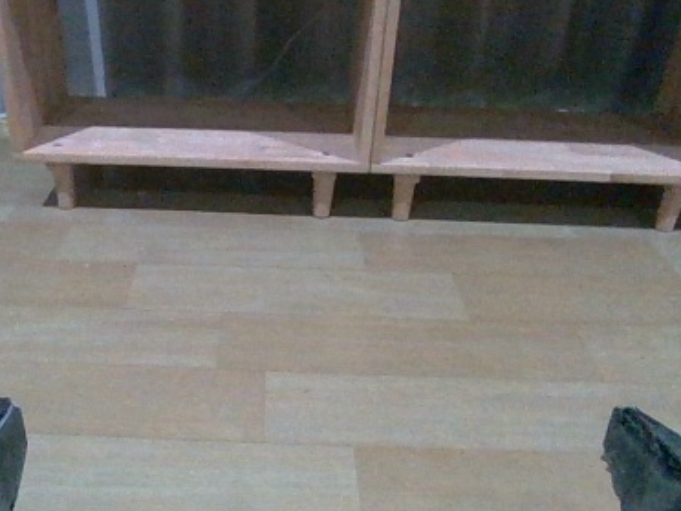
Range to the surface at x=30, y=101?
A: 1.21 m
B: 0.75 m
C: 1.94 m
D: 0.47 m
=> A
What's the distance between the surface at x=30, y=101 and the wooden floor at x=248, y=343?
A: 0.18 m
B: 0.62 m
C: 1.15 m
D: 0.33 m
=> B
What distance separates the wooden floor at x=248, y=343 from the camera?
A: 0.96 m
B: 0.39 m
C: 0.61 m
D: 1.49 m
=> A
what depth is the surface at x=330, y=156 at
A: 1.27 m
B: 0.69 m
C: 0.37 m
D: 2.36 m
=> A
What's the camera's distance to the surface at x=107, y=293?
A: 1.03 m
B: 0.71 m
=> A
What's the distance to the surface at x=118, y=354 from the camera position?
A: 0.91 m
B: 1.82 m
=> A
What is the depth value of the surface at x=630, y=438?
A: 0.10 m
B: 0.07 m
C: 0.05 m
D: 0.03 m
=> A
